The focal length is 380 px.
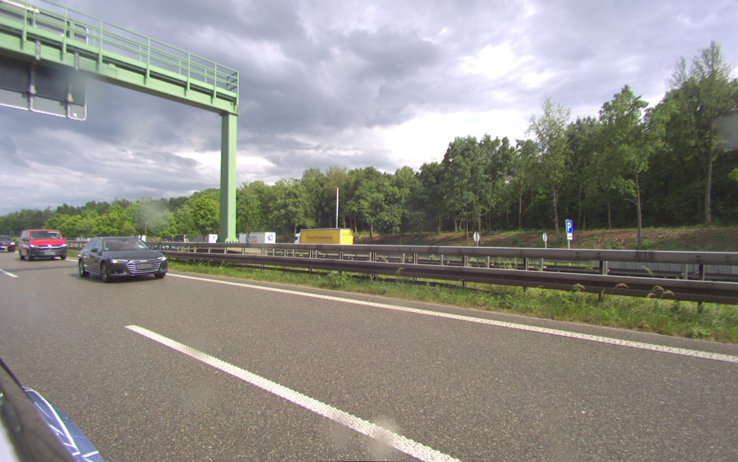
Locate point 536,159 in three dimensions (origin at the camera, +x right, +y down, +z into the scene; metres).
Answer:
(20.31, -8.02, 44.88)

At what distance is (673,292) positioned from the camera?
5.76 metres

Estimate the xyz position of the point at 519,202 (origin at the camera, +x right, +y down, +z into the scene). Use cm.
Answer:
(2824, -479, 6936)

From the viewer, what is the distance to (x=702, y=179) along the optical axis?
43027mm

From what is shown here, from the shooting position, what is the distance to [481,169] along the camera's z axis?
54207 mm

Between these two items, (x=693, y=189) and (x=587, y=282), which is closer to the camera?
(x=587, y=282)

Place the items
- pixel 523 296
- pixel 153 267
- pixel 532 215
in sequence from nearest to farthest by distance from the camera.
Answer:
pixel 523 296, pixel 153 267, pixel 532 215

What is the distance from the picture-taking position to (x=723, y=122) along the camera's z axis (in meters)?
42.8

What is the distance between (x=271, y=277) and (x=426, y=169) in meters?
58.2

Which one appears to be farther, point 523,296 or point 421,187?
point 421,187

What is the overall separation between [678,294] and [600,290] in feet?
3.36

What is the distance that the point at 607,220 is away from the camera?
55.7 meters

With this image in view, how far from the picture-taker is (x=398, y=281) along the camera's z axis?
30.2ft

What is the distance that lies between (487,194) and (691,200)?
23.6m

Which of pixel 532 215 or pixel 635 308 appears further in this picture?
pixel 532 215

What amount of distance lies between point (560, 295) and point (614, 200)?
192 feet

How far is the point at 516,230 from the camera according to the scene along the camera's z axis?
66.0 meters

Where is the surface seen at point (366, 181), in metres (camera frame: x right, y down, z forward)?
(0.71, -9.59, 78.48)

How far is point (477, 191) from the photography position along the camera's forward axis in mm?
55812

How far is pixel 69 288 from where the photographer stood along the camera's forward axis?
11.3 meters

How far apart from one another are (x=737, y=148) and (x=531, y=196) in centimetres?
3351

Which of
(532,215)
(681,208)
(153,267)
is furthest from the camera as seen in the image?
(532,215)

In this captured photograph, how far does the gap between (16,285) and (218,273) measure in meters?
6.01
